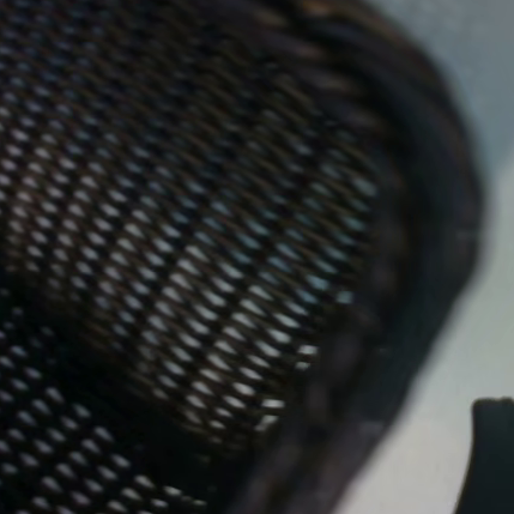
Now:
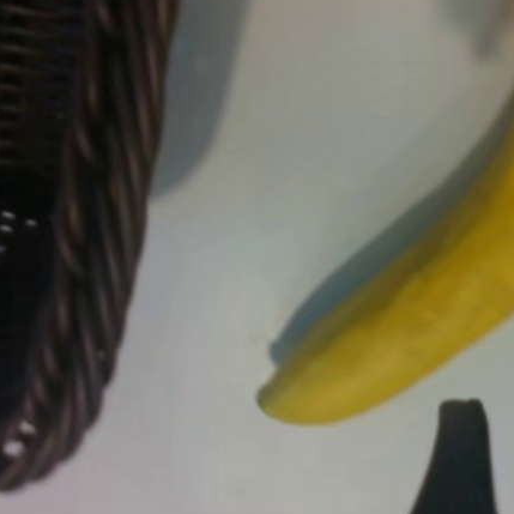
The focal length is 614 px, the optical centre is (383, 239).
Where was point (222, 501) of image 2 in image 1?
out of view
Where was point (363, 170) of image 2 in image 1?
out of view
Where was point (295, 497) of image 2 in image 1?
out of view
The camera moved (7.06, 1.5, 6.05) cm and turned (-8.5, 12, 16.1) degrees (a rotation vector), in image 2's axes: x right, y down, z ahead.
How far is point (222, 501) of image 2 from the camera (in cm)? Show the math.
Same point in image 1: out of view, so can't triangulate
Depth by eye: about 21.5 cm
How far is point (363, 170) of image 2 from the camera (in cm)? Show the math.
Same point in image 1: out of view, so can't triangulate
Depth by eye: about 19.7 cm
